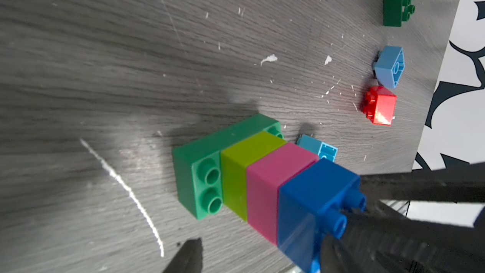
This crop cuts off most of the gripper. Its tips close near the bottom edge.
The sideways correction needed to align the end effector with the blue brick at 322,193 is 25 mm to the right.
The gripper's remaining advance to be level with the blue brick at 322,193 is 13 mm.
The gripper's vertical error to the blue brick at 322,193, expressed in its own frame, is 16 mm up.
